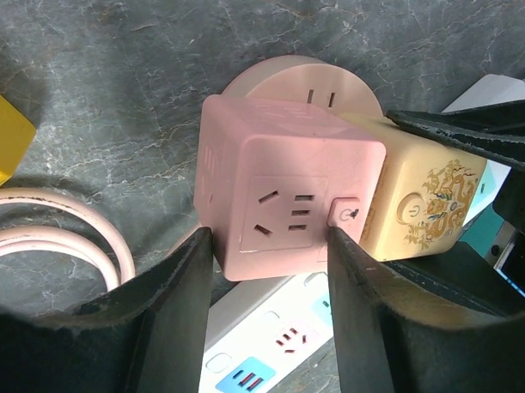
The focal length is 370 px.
If you scatter-plot the objects' pixel coordinates on matplotlib's default y-up axes without inverting them, which of the round pink disc or the pink cube socket is plotted higher? -> the pink cube socket
When a scanner sweeps this picture from top to bottom, does it reach the pink cube socket earlier than the round pink disc? -> no
